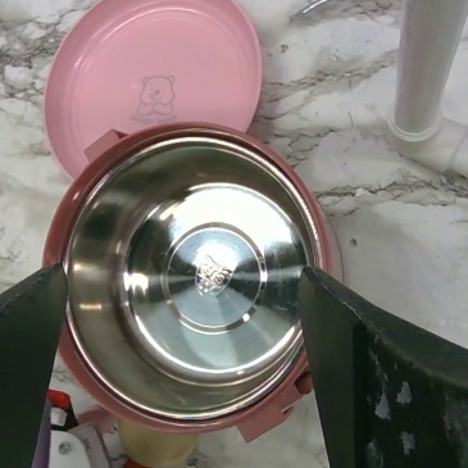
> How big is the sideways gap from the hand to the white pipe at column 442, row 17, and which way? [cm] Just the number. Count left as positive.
-10.0
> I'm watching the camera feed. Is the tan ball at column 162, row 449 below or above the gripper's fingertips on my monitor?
below
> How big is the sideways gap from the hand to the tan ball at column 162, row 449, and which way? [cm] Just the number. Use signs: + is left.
+2.0
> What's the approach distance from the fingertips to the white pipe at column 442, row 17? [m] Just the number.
0.099
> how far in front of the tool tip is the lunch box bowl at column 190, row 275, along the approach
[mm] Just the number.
79
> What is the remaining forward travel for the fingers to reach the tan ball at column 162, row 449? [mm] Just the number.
15
